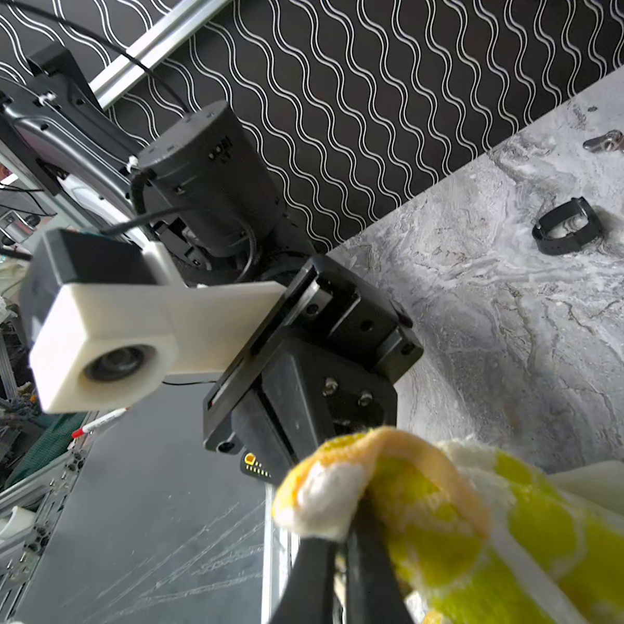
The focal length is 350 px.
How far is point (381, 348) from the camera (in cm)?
16.6
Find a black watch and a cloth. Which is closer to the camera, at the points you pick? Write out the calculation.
Black watch: pixel (560, 245), depth ≈ 37.4 cm
Cloth: pixel (459, 529), depth ≈ 7.7 cm
Depths: 7.7 < 37.4
Closer to the camera: cloth
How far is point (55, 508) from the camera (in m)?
0.58
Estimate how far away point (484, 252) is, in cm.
44.9
